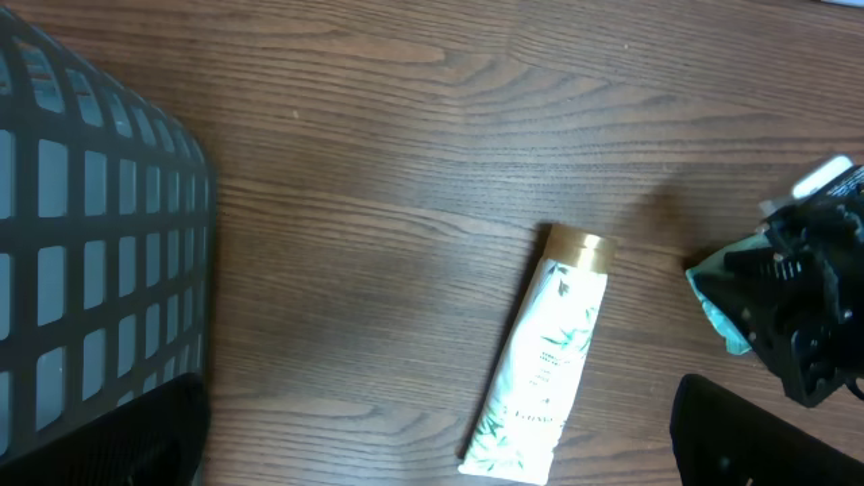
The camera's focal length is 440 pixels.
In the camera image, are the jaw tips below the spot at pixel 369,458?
no
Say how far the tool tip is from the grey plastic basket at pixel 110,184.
0.167 meters
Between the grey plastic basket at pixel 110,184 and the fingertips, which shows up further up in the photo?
the grey plastic basket at pixel 110,184
